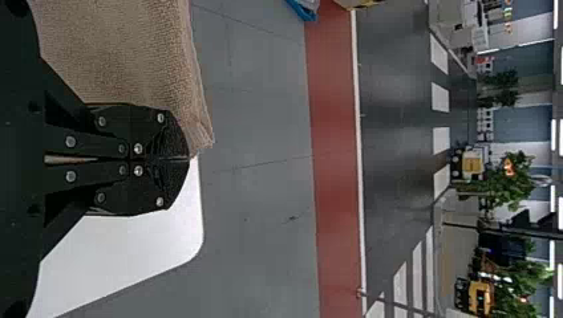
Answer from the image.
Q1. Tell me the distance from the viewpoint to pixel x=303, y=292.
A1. 2138 millimetres

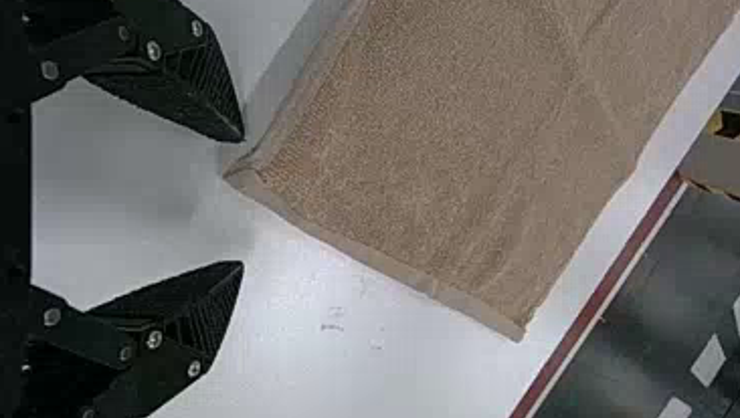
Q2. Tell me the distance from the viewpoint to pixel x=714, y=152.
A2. 2094 millimetres

